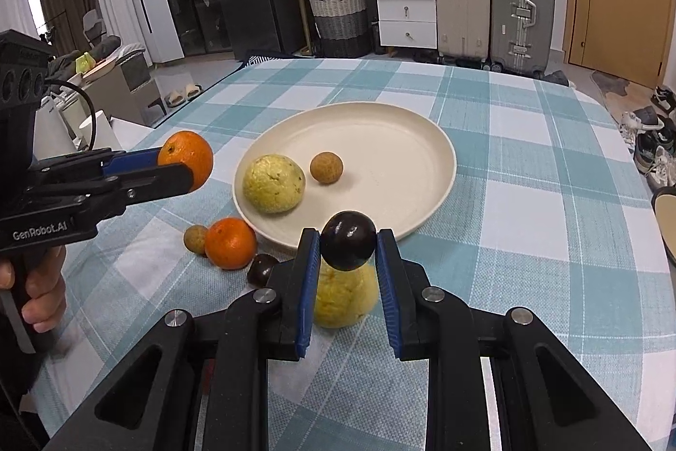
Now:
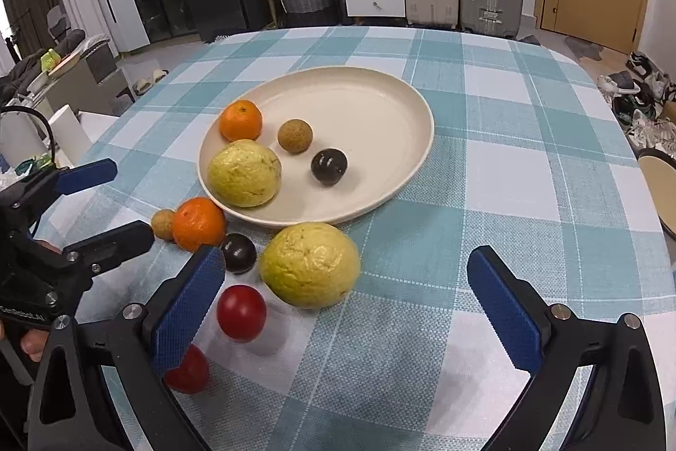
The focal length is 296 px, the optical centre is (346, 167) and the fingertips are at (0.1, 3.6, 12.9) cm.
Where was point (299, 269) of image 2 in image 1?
[323, 291]
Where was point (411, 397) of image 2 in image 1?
[413, 415]
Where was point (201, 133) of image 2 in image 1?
[236, 156]
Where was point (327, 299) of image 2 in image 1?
[345, 319]
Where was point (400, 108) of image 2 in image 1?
[425, 146]
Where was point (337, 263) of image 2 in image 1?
[358, 288]
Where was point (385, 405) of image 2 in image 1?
[388, 420]
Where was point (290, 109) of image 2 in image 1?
[323, 141]
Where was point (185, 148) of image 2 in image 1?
[220, 169]
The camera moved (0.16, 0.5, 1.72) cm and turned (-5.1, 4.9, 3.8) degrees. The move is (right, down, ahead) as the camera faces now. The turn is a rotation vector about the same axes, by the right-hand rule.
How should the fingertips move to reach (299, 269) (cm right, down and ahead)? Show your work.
Match in image 1: (323, 291)
Lens distortion: small
Without the rotation = (323, 291) rotated by (5.1, -4.9, -3.8) degrees = (306, 264)
Disparity in x = 306 − 299 = 7 px, too small to triangulate
Depth ≈ 13.5 cm
Right of the camera ≈ -2.3 cm
Down from the camera ≈ 4.9 cm
Offset = (right, down, depth) − fingertips = (-2.3, 4.9, 13.5) − (0.1, 3.6, 12.9) = (-2.4, 1.3, 0.6) cm
Between the fingers? maybe
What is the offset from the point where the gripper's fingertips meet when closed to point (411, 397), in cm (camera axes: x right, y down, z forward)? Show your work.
Match in image 1: (413, 415)
Lens distortion: too large to triangulate
Depth ≈ 11.8 cm
Right of the camera ≈ 3.4 cm
Down from the camera ≈ 12.2 cm
Offset = (right, down, depth) − fingertips = (3.4, 12.2, 11.8) − (0.1, 3.6, 12.9) = (3.3, 8.6, -1.1) cm
Between the fingers? no
